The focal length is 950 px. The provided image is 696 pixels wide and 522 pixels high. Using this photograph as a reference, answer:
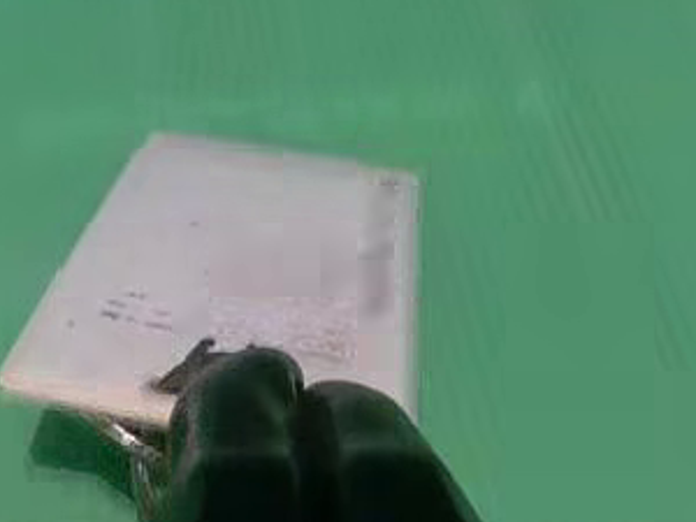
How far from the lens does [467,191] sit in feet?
0.627

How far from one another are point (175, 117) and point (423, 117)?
51 mm

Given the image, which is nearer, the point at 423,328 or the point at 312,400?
the point at 312,400

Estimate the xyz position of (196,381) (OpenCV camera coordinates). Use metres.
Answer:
(-0.017, 0.014, 0.105)

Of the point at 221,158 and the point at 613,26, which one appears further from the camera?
the point at 613,26

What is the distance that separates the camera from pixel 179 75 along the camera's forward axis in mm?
200

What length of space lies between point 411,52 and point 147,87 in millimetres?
58

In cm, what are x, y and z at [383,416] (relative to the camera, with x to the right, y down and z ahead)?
(0.3, 1.4, 8.7)

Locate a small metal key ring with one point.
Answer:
[131, 444]

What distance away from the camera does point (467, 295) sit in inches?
6.96

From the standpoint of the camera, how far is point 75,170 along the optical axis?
0.182 metres

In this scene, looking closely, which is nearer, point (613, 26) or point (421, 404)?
point (421, 404)

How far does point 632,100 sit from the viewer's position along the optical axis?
0.210m

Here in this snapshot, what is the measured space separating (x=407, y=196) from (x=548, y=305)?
0.037 metres

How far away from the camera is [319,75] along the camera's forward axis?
0.670 ft

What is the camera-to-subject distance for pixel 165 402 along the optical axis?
0.122 m

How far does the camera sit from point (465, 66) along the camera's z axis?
0.211 meters

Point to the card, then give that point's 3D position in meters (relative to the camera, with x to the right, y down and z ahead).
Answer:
[233,265], at (-0.018, 0.001, 0.143)
